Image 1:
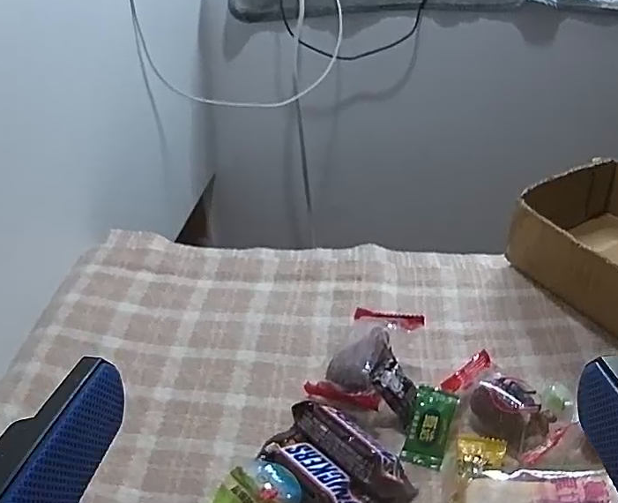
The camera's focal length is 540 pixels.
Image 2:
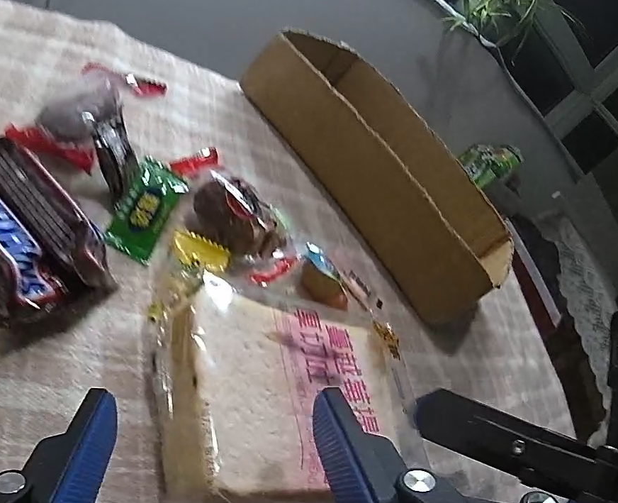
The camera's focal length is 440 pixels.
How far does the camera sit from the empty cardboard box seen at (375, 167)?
Around 299 millimeters
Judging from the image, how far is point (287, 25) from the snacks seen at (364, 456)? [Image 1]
Around 629 millimeters
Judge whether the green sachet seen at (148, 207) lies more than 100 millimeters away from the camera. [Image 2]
Yes
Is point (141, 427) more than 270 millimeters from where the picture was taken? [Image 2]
No
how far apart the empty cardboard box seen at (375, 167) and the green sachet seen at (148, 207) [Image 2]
Around 168 millimeters
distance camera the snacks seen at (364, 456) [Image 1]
Around 265 millimeters
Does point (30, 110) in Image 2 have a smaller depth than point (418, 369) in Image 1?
Yes
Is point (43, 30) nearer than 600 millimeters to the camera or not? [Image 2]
Yes
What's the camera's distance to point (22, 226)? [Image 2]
Around 137 millimeters
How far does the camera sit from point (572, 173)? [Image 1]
Around 445 millimeters
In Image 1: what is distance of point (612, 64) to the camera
Around 695 millimeters
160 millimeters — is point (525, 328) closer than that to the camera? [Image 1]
No
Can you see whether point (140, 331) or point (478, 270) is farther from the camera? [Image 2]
Point (478, 270)
